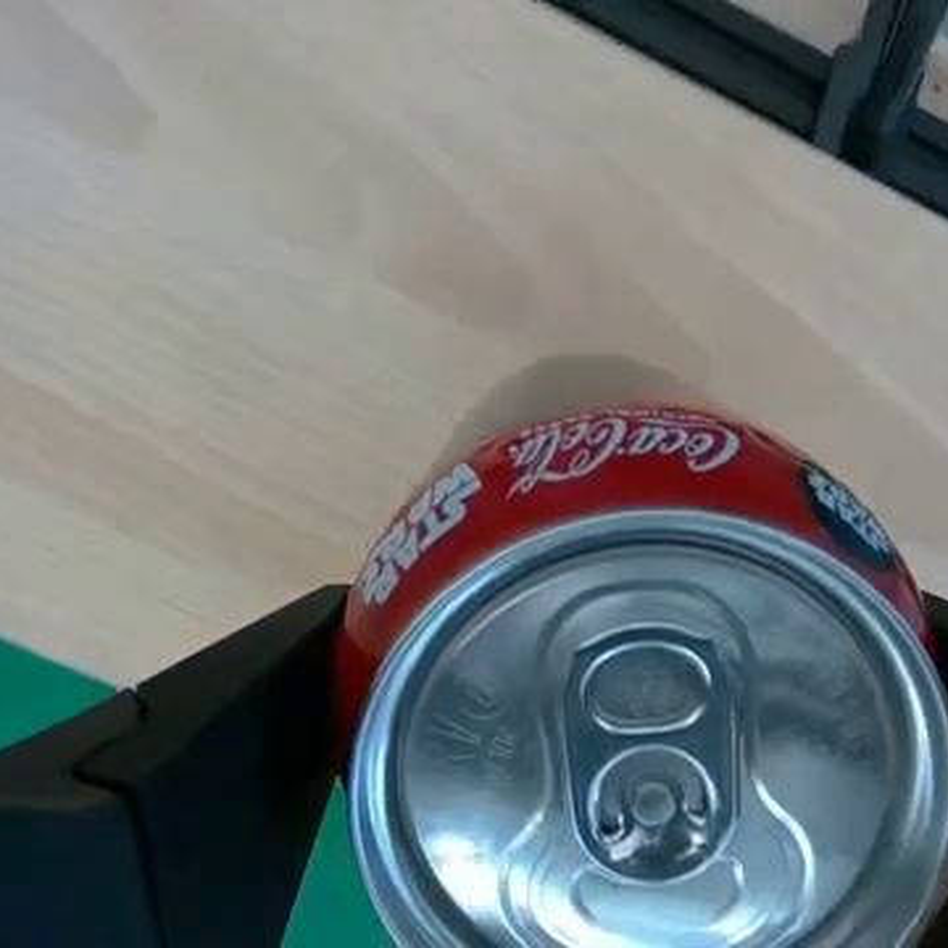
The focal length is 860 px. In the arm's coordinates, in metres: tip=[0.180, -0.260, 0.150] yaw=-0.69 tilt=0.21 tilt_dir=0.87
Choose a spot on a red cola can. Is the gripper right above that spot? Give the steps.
Red cola can: at (643, 712)
Spot straight below the gripper: (628, 625)
Gap right in the picture ≈ -0.001 m
Gap up in the picture ≈ 0.001 m
Picture right, in the arm's axes = (cos(yaw), sin(yaw)) = (cos(-0.69), sin(-0.69)) = (0.771, -0.637)
Picture up, in the arm's axes = (-sin(yaw), cos(yaw)) = (0.637, 0.771)
Move = gap right × picture right + gap up × picture up = -0.001 × (0.771, -0.637) + 0.001 × (0.637, 0.771) = (0.000, 0.001) m
New position = tip + move = (0.180, -0.260) + (0.000, 0.001) = (0.180, -0.259) m
Distance to move = √(0.000² + 0.001²) = 0.001 m
Lined up (within 0.02 m)? 0.001 < 0.02, so yes
